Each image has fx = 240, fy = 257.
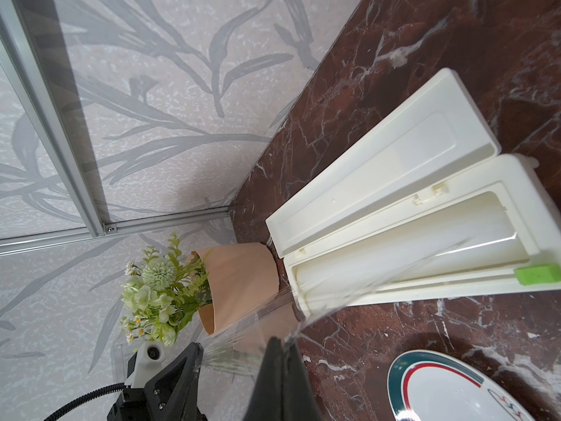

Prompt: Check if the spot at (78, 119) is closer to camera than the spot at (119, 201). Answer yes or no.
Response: yes

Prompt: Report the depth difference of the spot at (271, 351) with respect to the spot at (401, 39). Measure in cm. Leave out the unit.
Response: -20.9

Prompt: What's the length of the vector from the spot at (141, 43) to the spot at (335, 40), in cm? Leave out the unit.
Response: 28.3

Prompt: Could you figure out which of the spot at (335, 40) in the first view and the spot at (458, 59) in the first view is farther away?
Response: spot at (335, 40) in the first view

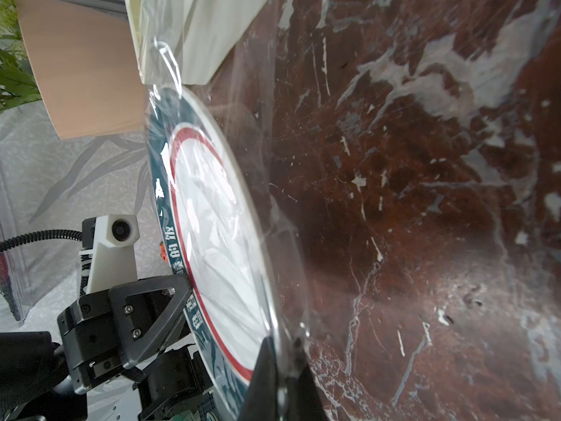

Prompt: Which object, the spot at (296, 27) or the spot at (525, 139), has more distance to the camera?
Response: spot at (296, 27)

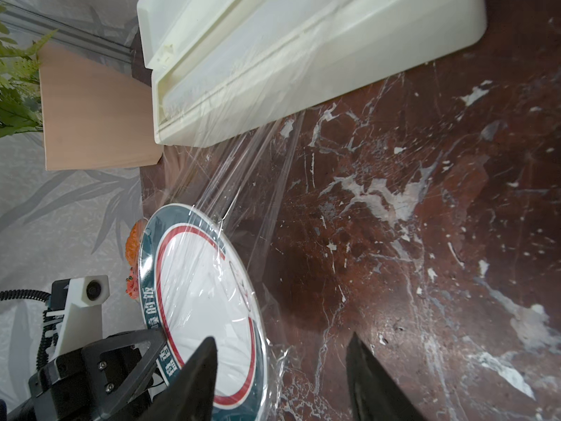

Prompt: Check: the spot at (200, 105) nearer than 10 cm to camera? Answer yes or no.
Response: no

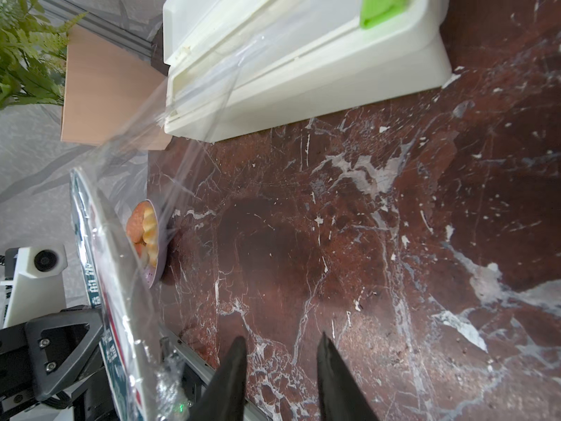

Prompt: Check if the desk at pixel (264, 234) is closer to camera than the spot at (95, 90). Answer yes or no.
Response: yes

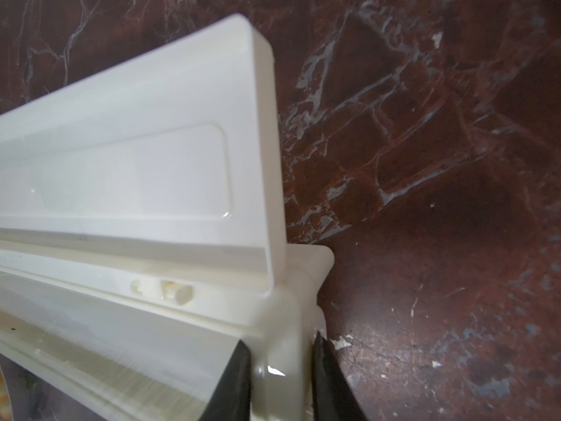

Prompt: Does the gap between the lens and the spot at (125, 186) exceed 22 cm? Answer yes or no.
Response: no

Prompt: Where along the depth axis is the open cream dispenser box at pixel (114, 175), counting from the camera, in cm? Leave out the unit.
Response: 9.5

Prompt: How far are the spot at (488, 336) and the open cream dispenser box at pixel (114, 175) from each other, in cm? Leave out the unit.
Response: 18.9

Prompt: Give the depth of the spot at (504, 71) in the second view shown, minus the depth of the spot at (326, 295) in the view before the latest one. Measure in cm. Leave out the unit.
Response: -14.3

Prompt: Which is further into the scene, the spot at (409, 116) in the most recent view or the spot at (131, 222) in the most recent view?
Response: spot at (409, 116) in the most recent view

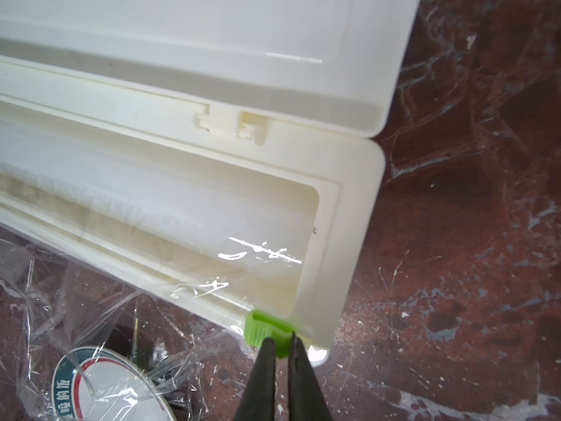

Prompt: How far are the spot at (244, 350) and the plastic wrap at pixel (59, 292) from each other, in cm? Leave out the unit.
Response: 22.9

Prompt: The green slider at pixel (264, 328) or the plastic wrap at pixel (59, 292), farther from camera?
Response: plastic wrap

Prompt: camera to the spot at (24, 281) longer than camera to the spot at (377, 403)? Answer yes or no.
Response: yes

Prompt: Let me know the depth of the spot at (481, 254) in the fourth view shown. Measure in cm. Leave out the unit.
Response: 15.0

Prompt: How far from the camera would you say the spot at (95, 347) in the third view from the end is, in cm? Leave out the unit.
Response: 21.9

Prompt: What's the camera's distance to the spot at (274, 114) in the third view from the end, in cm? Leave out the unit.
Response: 24.5

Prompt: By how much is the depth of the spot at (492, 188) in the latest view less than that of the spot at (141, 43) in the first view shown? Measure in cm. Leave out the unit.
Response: 17.1

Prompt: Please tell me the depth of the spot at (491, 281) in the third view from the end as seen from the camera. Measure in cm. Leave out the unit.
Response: 14.6

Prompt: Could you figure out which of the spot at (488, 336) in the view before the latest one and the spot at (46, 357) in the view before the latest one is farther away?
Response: spot at (46, 357) in the view before the latest one

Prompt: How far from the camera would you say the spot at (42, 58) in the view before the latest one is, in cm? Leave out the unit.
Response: 26.5

